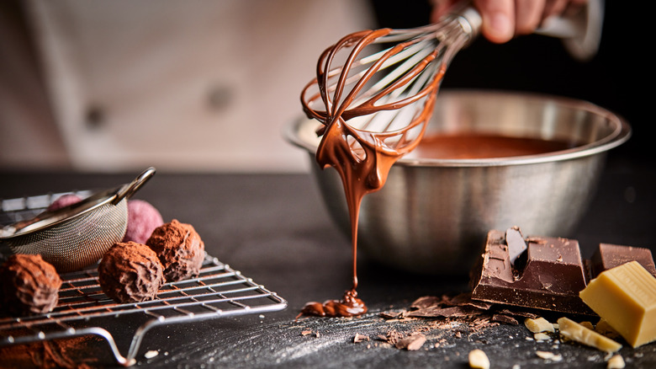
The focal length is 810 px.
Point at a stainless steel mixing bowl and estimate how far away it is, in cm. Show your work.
Pixel: (476, 188)
Edge pixels: (337, 223), (630, 132)
Apparent size = √((630 − 337)² + (223 − 132)²) = 307 px
Physical size ≈ 17.7 cm
Depth = focal length × physical size ÷ apparent size = 810 × 17.7 ÷ 307 = 46.7 cm
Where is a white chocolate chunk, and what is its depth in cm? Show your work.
Pixel: (586, 336)
Edge pixels: (558, 323), (619, 349)
Apparent size = √((619 − 558)² + (349 − 323)²) = 66 px
Physical size ≈ 3.3 cm
Depth = focal length × physical size ÷ apparent size = 810 × 3.3 ÷ 66 = 40.5 cm
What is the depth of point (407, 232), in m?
0.466
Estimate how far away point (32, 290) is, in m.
0.386
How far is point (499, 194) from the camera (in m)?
0.452
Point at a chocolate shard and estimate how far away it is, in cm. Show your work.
Pixel: (535, 276)
Edge pixels: (473, 270), (585, 280)
Apparent size = √((585 − 473)² + (280 − 270)²) = 112 px
Physical size ≈ 5.9 cm
Depth = focal length × physical size ÷ apparent size = 810 × 5.9 ÷ 112 = 42.7 cm
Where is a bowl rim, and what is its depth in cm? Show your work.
Pixel: (492, 162)
Edge pixels: (285, 136), (628, 129)
Apparent size = √((628 − 285)² + (136 − 129)²) = 343 px
Physical size ≈ 19.9 cm
Depth = focal length × physical size ÷ apparent size = 810 × 19.9 ÷ 343 = 47.0 cm
